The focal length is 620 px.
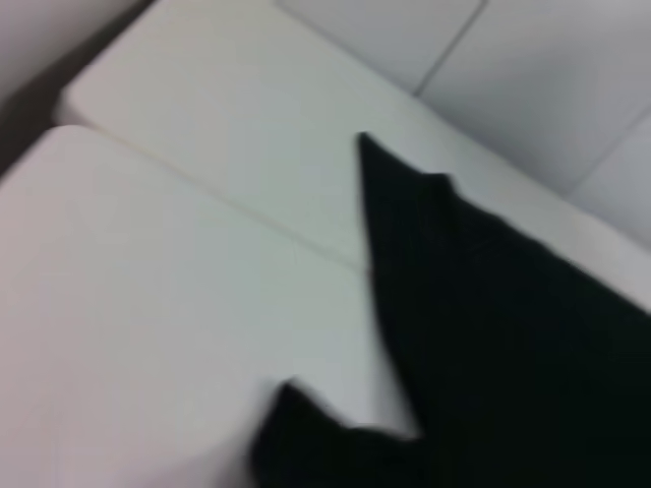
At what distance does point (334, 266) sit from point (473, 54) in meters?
0.653

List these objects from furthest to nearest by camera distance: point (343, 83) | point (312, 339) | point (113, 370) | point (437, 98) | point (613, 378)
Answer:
1. point (437, 98)
2. point (343, 83)
3. point (613, 378)
4. point (312, 339)
5. point (113, 370)

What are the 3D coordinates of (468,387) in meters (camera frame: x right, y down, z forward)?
(0.099, 0.093, 0.409)

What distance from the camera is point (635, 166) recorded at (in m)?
1.054

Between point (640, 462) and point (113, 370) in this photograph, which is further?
point (640, 462)

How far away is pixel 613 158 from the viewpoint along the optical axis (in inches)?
41.22

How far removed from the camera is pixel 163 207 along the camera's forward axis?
0.371m

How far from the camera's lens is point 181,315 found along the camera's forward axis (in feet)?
1.019

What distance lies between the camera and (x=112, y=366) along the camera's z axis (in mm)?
265

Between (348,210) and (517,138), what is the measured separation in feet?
2.025

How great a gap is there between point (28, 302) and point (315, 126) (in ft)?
1.315

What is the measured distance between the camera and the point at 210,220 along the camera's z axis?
1.279 ft

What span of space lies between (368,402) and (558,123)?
0.816m

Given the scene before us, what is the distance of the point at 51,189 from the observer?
1.078 ft

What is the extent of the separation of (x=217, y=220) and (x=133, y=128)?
0.296 ft

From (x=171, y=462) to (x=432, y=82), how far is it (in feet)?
2.780

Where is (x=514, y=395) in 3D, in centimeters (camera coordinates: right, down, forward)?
(13.6, 10.4, 43.3)

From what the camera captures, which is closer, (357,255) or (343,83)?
(357,255)

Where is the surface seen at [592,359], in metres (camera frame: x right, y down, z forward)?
(0.246, 0.101, 0.563)

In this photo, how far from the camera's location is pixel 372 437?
0.322 m

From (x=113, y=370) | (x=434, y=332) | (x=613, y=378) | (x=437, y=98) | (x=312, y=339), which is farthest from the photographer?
(x=437, y=98)

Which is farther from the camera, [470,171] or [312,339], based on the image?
[470,171]

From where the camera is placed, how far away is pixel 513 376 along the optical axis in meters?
0.455
